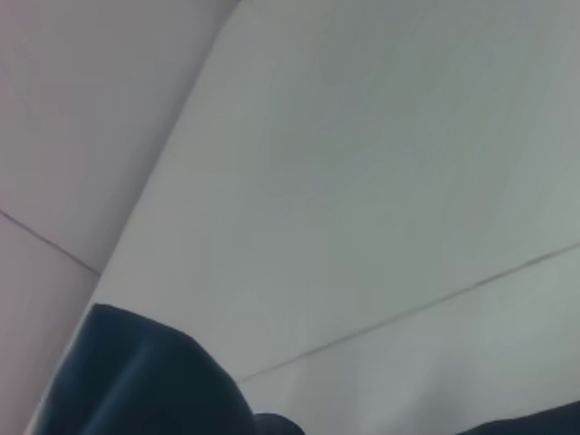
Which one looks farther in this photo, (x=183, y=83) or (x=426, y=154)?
(x=183, y=83)

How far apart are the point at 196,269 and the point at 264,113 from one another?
164mm

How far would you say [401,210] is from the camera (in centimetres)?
61.8

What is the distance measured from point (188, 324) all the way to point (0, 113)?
0.367 meters

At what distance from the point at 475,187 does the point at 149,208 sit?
1.732 feet

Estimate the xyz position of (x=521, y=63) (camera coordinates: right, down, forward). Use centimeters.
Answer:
(13.1, -8.7, 60.3)

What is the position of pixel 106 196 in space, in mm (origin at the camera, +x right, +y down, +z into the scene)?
(-179, -21, 1089)

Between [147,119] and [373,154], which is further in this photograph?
[147,119]

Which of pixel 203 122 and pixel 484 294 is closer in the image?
pixel 484 294

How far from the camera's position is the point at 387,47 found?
0.785 m

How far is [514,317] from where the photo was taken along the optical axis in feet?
1.541

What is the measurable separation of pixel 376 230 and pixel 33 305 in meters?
0.487

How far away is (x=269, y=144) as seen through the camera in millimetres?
873

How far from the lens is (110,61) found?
1118mm

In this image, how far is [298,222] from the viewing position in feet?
2.402

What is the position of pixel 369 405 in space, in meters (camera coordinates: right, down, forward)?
(0.039, 0.091, 0.525)

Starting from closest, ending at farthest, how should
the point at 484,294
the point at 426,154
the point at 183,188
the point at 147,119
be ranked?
the point at 484,294, the point at 426,154, the point at 183,188, the point at 147,119

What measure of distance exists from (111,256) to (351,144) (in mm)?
381

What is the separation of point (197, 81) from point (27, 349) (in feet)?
1.104

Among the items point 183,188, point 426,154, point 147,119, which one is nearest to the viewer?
point 426,154

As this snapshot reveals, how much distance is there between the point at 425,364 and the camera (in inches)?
19.91

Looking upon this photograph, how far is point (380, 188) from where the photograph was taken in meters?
0.658

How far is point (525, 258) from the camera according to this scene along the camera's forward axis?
48.9cm
